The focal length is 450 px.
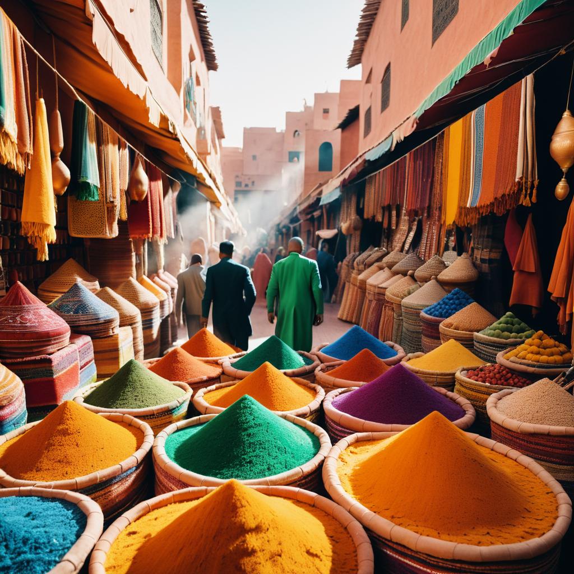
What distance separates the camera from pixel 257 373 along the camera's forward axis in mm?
1839

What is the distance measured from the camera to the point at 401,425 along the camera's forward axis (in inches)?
60.1

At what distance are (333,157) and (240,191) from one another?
16.2m

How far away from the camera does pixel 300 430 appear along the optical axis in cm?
152

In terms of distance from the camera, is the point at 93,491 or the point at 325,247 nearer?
the point at 93,491

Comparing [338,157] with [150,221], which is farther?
[338,157]

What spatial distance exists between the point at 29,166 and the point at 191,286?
313 centimetres

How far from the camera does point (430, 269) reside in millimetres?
4297

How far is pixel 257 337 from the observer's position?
19.4 feet

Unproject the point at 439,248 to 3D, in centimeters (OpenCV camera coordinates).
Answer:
(164, -42, 484)

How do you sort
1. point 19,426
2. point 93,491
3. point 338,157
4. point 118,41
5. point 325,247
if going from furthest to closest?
point 338,157, point 325,247, point 118,41, point 19,426, point 93,491

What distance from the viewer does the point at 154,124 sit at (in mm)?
2904

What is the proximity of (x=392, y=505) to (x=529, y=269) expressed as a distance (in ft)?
7.53

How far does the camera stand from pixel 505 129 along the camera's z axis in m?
2.57

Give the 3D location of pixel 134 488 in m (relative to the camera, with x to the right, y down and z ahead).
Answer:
(-0.44, 0.59, 1.31)

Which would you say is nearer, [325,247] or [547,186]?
[547,186]

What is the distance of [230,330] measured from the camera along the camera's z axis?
3984mm

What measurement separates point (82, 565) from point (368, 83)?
10131 mm

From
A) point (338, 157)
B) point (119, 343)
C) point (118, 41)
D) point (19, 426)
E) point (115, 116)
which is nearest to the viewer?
point (19, 426)

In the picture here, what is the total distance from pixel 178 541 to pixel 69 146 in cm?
241

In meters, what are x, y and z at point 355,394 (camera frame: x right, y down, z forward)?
(0.27, 0.42, 1.75)

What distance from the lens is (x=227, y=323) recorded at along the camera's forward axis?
13.0ft

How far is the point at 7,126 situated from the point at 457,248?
4197 mm
